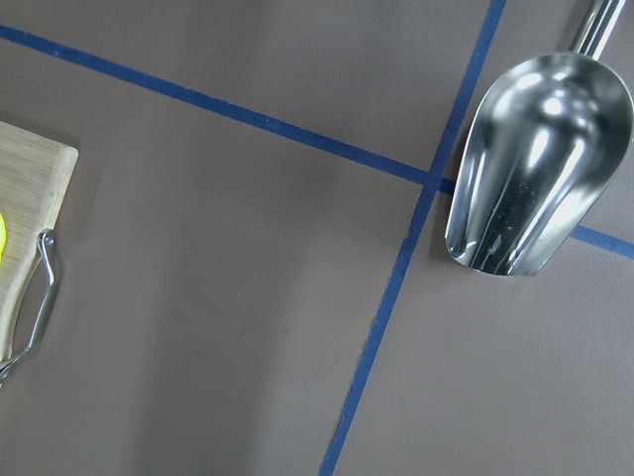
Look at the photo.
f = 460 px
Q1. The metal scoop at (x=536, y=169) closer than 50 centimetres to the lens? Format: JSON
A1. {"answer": true}

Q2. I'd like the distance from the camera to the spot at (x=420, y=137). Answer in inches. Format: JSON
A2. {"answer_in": 12.8}

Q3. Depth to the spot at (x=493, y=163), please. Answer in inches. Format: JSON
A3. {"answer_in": 11.8}

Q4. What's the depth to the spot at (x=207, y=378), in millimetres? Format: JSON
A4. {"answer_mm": 337}

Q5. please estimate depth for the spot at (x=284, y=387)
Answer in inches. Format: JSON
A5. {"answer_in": 13.2}

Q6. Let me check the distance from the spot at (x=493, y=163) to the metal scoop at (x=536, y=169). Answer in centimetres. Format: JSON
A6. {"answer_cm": 2.6}

